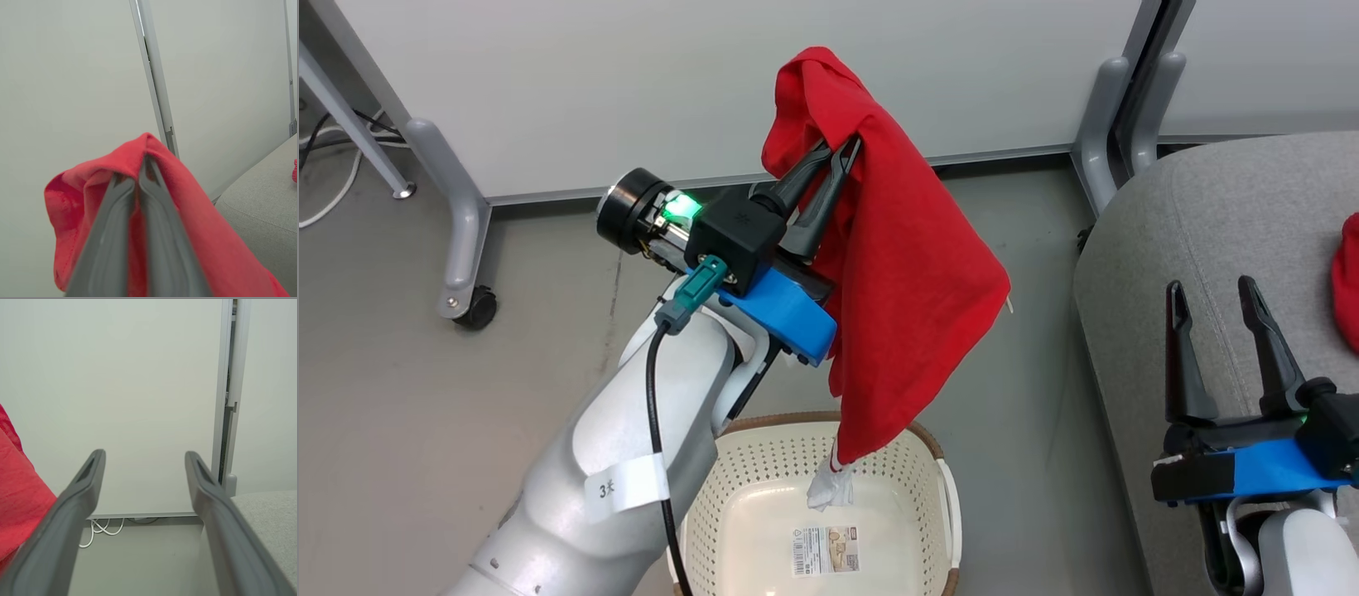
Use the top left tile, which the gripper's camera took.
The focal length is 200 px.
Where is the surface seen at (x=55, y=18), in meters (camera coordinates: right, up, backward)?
(-0.245, 0.344, -0.505)

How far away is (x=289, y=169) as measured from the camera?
578 millimetres

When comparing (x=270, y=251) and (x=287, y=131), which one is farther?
(x=287, y=131)

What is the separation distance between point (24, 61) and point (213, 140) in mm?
801

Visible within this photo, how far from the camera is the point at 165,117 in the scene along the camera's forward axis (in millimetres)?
775

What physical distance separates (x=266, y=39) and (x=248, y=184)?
97.0cm

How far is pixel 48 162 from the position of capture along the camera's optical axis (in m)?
0.541

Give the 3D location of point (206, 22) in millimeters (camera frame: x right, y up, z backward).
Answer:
(242, 526, -827)

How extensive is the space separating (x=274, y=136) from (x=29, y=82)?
1392 millimetres

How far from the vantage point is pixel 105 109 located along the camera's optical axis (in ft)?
2.044

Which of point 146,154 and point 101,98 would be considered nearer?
point 146,154

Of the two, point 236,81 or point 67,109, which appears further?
point 236,81

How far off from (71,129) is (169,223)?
1.832 feet

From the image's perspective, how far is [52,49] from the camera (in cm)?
51.3

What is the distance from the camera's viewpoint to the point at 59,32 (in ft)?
1.696

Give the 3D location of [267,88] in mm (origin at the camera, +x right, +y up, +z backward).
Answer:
(701, 352, -1190)

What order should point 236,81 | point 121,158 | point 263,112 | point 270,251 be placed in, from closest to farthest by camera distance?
point 121,158, point 270,251, point 236,81, point 263,112

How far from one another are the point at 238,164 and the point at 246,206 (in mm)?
654

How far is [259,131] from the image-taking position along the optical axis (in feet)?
3.925

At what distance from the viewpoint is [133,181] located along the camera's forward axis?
8.1cm

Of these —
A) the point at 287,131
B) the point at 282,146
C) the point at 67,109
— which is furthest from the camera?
the point at 287,131

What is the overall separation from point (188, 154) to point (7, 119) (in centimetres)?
65.6

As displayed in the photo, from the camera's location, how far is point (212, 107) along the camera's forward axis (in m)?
0.919
